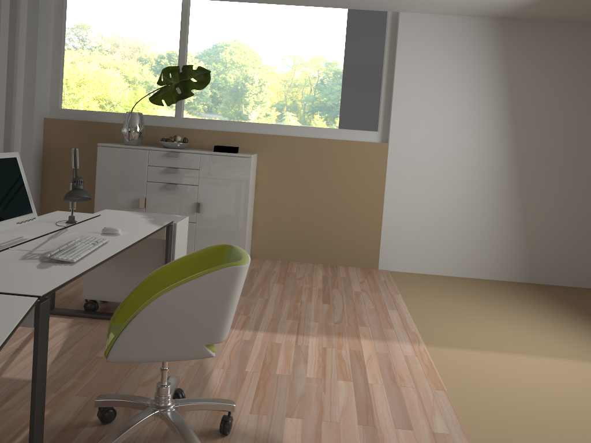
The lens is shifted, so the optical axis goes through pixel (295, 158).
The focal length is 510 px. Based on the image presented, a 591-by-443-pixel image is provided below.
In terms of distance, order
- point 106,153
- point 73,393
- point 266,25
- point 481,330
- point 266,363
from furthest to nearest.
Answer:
1. point 266,25
2. point 106,153
3. point 481,330
4. point 266,363
5. point 73,393

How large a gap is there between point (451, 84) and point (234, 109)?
2236mm

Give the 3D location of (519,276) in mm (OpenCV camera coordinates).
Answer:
(2278, 1192, 5161)

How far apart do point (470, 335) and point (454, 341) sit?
0.21 meters

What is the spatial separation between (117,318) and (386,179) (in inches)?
136

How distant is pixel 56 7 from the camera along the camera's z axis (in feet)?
17.7

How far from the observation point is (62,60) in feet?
17.8

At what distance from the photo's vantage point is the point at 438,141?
5138mm

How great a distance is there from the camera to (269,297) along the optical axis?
4102 mm

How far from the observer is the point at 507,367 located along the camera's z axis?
3122 millimetres

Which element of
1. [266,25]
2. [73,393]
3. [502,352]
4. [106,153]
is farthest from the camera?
[266,25]

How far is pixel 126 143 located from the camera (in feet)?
16.5

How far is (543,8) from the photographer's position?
461cm

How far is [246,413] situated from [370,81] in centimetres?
363

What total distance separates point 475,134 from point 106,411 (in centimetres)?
414

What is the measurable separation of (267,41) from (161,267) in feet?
11.5

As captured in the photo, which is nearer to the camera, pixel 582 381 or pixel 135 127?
pixel 582 381

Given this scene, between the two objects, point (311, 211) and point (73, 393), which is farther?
point (311, 211)

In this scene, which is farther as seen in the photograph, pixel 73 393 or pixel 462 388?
pixel 462 388

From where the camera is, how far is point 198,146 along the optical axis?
5278 millimetres

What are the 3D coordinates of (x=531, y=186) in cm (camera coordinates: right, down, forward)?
(237, 27, 511)

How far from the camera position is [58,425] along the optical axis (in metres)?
2.20

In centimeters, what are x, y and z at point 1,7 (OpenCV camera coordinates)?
(-269, -139, 465)
